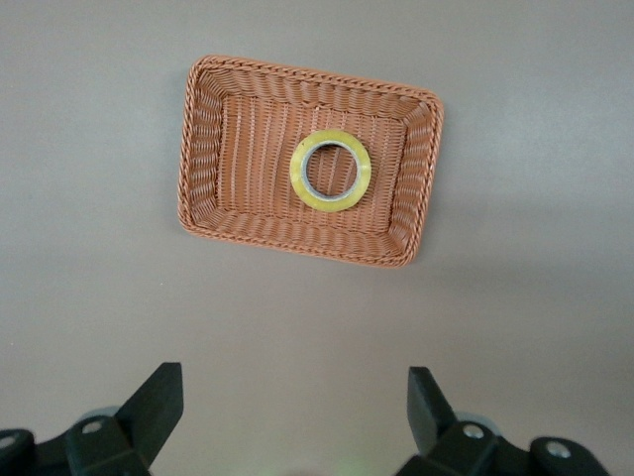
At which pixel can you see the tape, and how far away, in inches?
[332, 172], 22.8 in
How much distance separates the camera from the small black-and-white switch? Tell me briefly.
I can't see the small black-and-white switch here.
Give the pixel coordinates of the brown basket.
[203, 149]
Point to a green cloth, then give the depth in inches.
I can't answer that: there isn't a green cloth in the photo.
